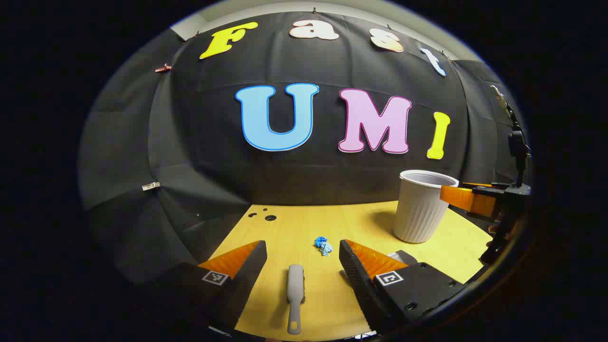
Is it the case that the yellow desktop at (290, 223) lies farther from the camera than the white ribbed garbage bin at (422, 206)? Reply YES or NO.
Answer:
YES
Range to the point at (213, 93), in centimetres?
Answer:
48.6 centimetres
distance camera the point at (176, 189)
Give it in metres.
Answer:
0.569 metres
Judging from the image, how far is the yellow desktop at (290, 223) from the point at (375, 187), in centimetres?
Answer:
43.1 centimetres
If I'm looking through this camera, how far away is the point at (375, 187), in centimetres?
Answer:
66.5 centimetres
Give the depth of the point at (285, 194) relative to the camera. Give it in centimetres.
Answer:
69.5 centimetres
